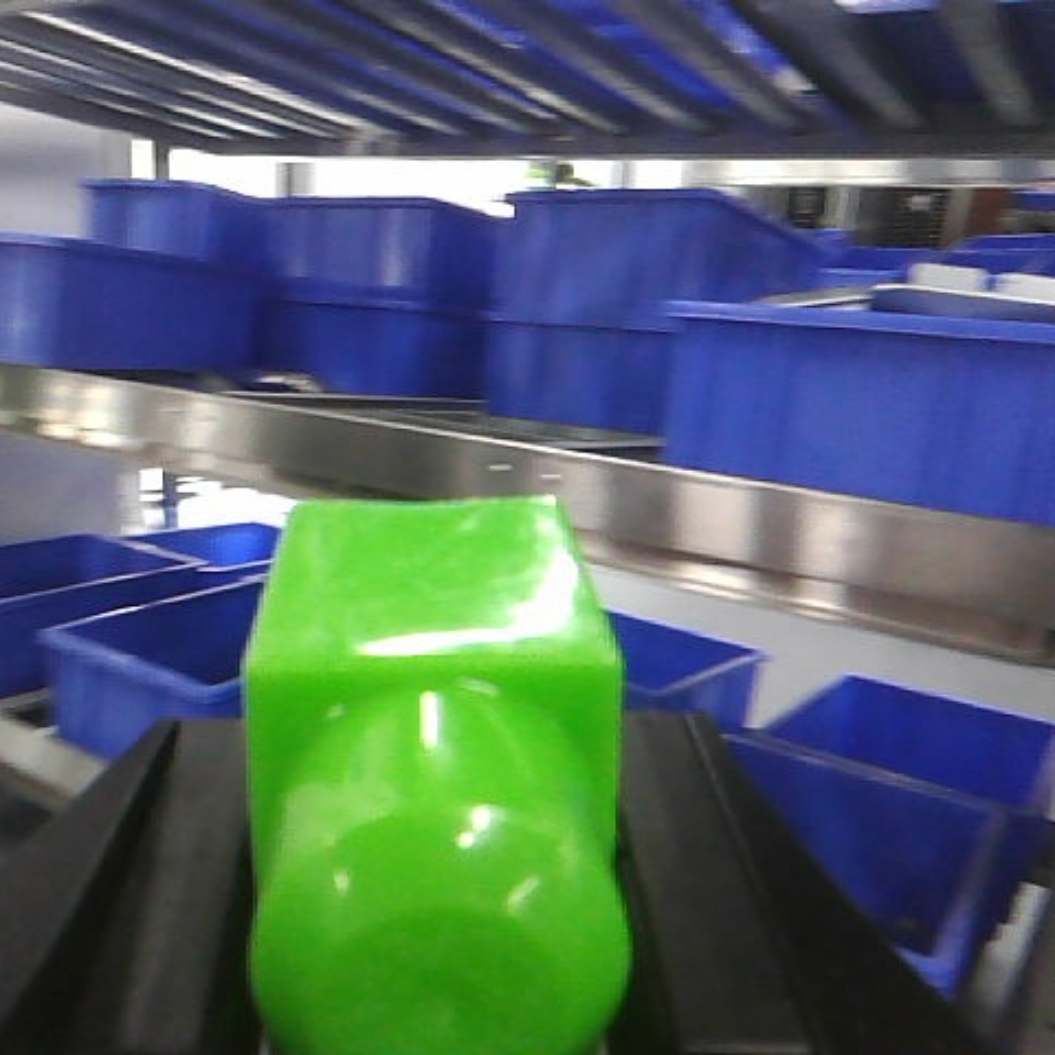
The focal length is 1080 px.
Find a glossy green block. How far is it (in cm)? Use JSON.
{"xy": [434, 746], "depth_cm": 8.8}
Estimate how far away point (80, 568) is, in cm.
250.3
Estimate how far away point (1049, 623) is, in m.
0.861
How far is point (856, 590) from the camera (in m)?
0.940
